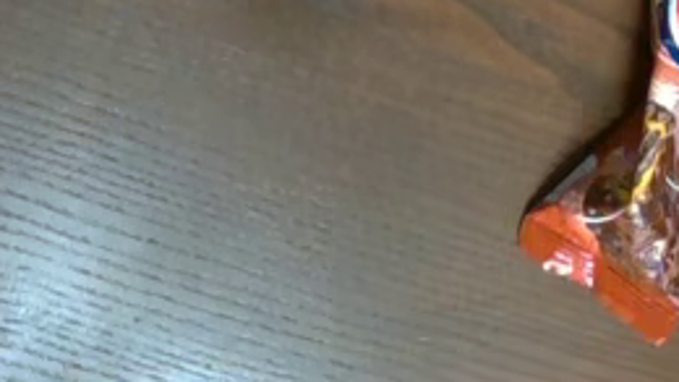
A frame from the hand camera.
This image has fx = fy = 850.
1. distance from camera to point (92,166)?
approximately 24.0 cm
2. In this picture, how far from the camera is point (468,171)?
approximately 24.9 cm
3. Say the depth of point (110,252).
approximately 24.6 cm
4. camera to point (189,210) distance pls
approximately 24.5 cm
5. Tell me the distance between the camera and point (609,315).
approximately 26.5 cm
